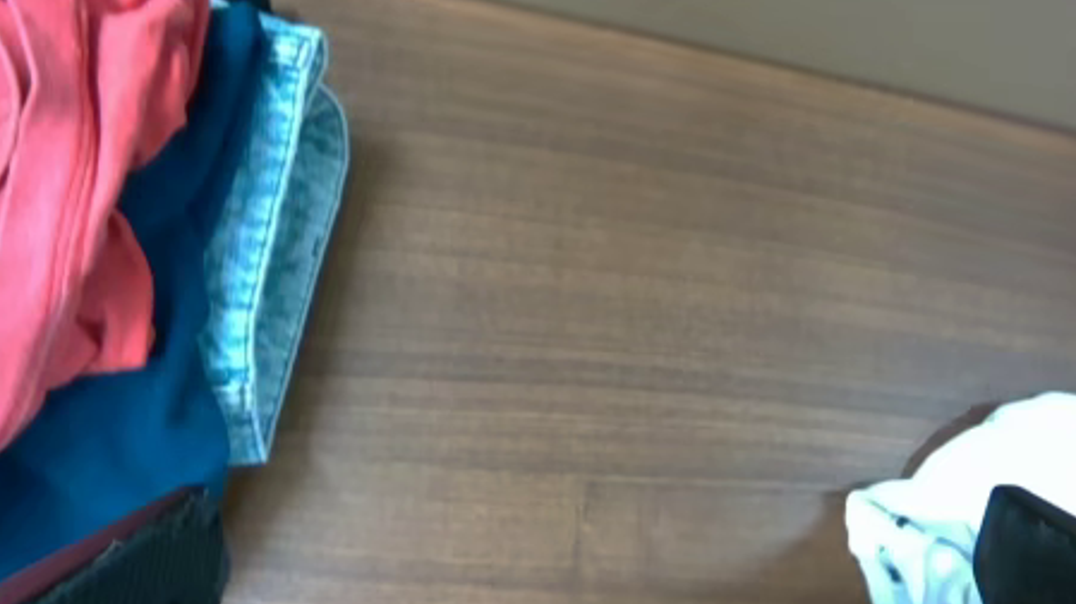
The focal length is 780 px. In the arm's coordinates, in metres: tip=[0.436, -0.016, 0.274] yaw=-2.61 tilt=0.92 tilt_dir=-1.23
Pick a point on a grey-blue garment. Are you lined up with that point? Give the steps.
Grey-blue garment: at (262, 262)
Where the gripper would land, going straight down: (443, 589)
Offset right in the image ≈ -0.089 m
Offset up in the image ≈ 0.117 m
Image right, in the arm's axes = (cos(yaw), sin(yaw)) = (cos(-2.61), sin(-2.61)) = (-0.862, -0.507)
Image up, in the arm's axes = (-sin(yaw), cos(yaw)) = (0.507, -0.862)
Move = offset right × image right + offset up × image up = -0.089 × (-0.862, -0.507) + 0.117 × (0.507, -0.862) = (0.136, -0.056) m
Target = tip + move = (0.436, -0.016) + (0.136, -0.056) = (0.572, -0.072) m
Length of the move = √(0.136² + (-0.056)²) = 0.147 m
Lined up (within 0.02 m)? 0.147 ≥ 0.02, so no
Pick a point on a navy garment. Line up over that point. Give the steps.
Navy garment: at (123, 439)
Where the gripper would land, going straight down: (443, 589)
Offset right in the image ≈ -0.119 m
Offset up in the image ≈ 0.044 m
Image right, in the arm's axes = (cos(yaw), sin(yaw)) = (cos(-2.61), sin(-2.61)) = (-0.862, -0.507)
Image up, in the arm's axes = (-sin(yaw), cos(yaw)) = (0.507, -0.862)
Move = offset right × image right + offset up × image up = -0.119 × (-0.862, -0.507) + 0.044 × (0.507, -0.862) = (0.125, 0.022) m
Target = tip + move = (0.436, -0.016) + (0.125, 0.022) = (0.561, 0.006) m
Length of the move = √(0.125² + 0.022²) = 0.127 m
Lined up before moving (within 0.02 m)? 0.127 ≥ 0.02, so no
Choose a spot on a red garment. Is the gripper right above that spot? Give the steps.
Red garment: at (22, 34)
Where the gripper would land, going straight down: (443, 589)
Offset right in the image ≈ -0.155 m
Offset up in the image ≈ 0.150 m
Image right, in the arm's axes = (cos(yaw), sin(yaw)) = (cos(-2.61), sin(-2.61)) = (-0.862, -0.507)
Image up, in the arm's axes = (-sin(yaw), cos(yaw)) = (0.507, -0.862)
Move = offset right × image right + offset up × image up = -0.155 × (-0.862, -0.507) + 0.150 × (0.507, -0.862) = (0.210, -0.051) m
Target = tip + move = (0.436, -0.016) + (0.210, -0.051) = (0.646, -0.067) m
Length of the move = √(0.210² + (-0.051)²) = 0.216 m
Lined up (within 0.02 m)? 0.216 ≥ 0.02, so no
